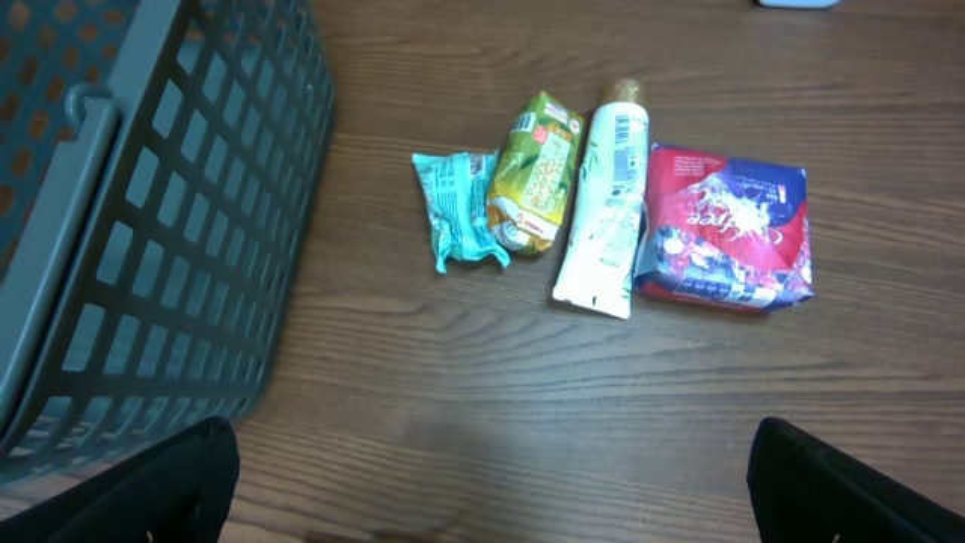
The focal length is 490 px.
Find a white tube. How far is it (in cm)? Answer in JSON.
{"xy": [594, 285], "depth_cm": 41.1}
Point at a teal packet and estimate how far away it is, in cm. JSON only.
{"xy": [454, 175], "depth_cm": 44.4}
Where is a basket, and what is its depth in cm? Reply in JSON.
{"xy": [175, 89], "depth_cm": 22.6}
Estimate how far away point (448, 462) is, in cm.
39.8
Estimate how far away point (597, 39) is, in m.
0.516
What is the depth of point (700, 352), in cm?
41.7
